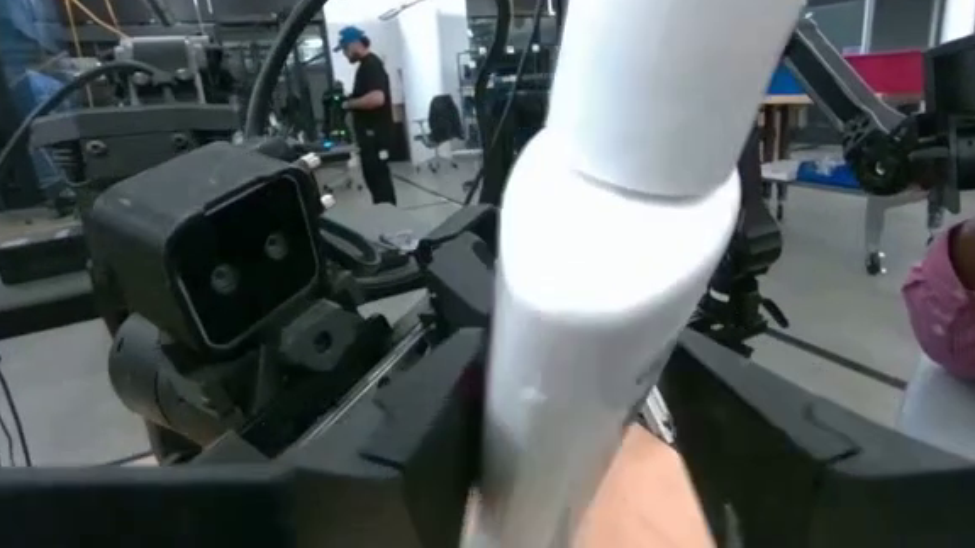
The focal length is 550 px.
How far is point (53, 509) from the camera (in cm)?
3.5
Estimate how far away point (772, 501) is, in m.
0.069
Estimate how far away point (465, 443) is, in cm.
8.7
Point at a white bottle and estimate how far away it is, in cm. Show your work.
Location: (621, 201)
Edges: (503, 198), (714, 267)
Apparent size = sqrt((714 - 503)**2 + (267 - 198)**2) = 222 px
Actual size ~ 2.8 cm
Distance from the camera = focal length * actual size / apparent size = 550 * 2.8 / 222 = 6.9 cm
